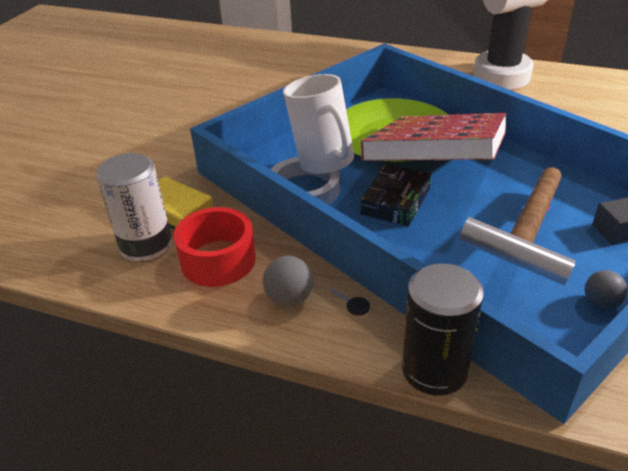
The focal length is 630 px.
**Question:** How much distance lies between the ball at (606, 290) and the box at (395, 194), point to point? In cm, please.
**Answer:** Approximately 28.1 cm.

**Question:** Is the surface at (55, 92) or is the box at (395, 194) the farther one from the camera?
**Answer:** The surface at (55, 92).

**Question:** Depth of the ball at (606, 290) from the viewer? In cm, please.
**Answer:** Approximately 66.7 cm.

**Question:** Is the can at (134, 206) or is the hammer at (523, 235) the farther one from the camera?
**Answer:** The can.

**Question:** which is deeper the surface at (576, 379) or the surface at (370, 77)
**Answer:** The surface at (370, 77).

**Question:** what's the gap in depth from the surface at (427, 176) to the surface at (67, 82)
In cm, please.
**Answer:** Approximately 33.2 cm.

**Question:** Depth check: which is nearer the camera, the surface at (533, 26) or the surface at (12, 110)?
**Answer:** The surface at (12, 110).

